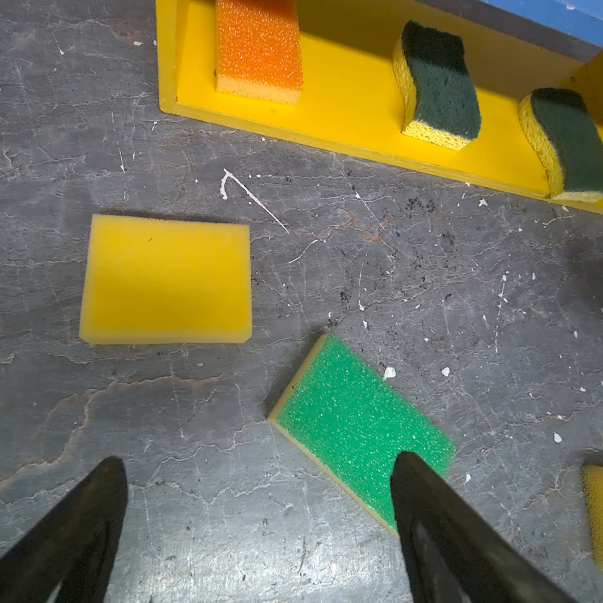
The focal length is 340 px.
Q1. If y coordinates were measured upward from the bottom edge of the photo, which of the scourer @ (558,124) or the yellow sponge @ (169,277) would have the smaller y?
A1. the yellow sponge

Q2. If the yellow sponge @ (169,277) should be pushed away from the green sponge @ (340,411), do the fingers go on its right or left side in the camera image?
A2. right

Q3. Which way, rightward or leftward in the camera's view, must the yellow sponge @ (169,277) be slid to knock into the green sponge @ (340,411)?
A3. rightward

Q4. If the photo were rotated 90 degrees clockwise, which would be further left: the scourer or the yellow sponge @ (169,277)?
A4. the yellow sponge

Q5. Would lifting the scourer straight up in the picture leave it on the left side of the image?
A5. no

Q6. A gripper heading camera-right to come level with the scourer halts here. Which error is this, stopped short or overshot?
A6. stopped short

